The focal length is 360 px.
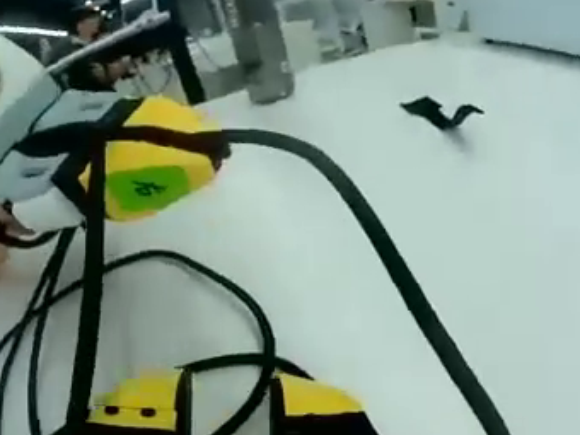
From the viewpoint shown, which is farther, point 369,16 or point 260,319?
point 369,16

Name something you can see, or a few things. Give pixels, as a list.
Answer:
- cable (415, 302)

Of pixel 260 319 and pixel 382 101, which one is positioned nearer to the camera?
pixel 260 319

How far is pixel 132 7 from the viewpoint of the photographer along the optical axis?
2.347 feet

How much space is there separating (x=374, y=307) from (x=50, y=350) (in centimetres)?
18.0

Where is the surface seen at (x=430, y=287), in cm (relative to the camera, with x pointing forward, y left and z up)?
(15.7, -6.6, -3.2)

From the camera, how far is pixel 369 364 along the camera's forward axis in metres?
0.131

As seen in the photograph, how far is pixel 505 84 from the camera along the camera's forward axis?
1.182 feet

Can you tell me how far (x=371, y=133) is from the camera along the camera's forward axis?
31.9 cm

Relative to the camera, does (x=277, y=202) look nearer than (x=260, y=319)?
No

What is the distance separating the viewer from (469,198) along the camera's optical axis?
20.3 cm

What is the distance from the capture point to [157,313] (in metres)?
0.182

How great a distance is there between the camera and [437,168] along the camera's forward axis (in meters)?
0.243

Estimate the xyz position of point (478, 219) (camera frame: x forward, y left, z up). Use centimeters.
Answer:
(18.6, -10.8, -0.2)

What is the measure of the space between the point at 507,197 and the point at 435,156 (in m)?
0.075

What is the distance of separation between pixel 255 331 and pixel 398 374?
0.221ft

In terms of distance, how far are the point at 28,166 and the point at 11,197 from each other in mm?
18

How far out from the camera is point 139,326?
17.5cm
